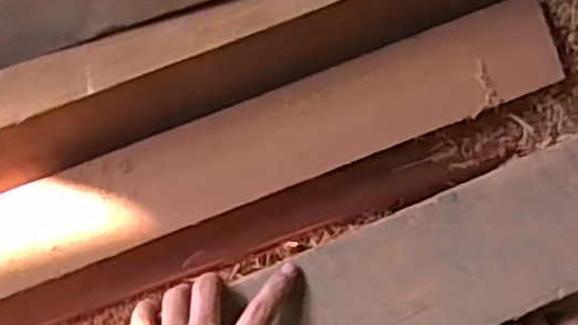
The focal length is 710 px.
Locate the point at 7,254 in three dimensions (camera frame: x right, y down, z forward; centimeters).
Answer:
(-31.5, 10.3, 77.8)

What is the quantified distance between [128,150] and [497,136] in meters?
0.42

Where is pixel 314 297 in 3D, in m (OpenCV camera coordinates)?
(0.020, 0.107, 0.556)

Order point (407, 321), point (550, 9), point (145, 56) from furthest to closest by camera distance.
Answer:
1. point (550, 9)
2. point (145, 56)
3. point (407, 321)

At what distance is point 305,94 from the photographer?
783mm

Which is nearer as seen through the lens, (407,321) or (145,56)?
(407,321)

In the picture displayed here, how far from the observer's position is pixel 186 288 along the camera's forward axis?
54.8 centimetres

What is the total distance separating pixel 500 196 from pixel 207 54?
33.0cm

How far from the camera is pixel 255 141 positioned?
773 mm

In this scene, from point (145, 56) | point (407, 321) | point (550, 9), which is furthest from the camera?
point (550, 9)

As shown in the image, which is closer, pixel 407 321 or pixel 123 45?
pixel 407 321

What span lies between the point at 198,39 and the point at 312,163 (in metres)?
0.18

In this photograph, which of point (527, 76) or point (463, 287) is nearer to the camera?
point (463, 287)

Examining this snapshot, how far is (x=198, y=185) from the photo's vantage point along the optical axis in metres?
0.78

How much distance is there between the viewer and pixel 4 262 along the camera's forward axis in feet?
2.47

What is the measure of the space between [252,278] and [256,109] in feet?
0.83

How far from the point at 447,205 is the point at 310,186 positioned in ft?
0.95

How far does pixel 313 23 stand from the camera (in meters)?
0.74

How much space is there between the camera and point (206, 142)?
773 mm

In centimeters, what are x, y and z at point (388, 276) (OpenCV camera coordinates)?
(7.7, 8.9, 55.3)

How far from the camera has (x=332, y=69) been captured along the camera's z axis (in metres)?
0.79

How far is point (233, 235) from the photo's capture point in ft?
2.73

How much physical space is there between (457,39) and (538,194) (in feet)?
0.92
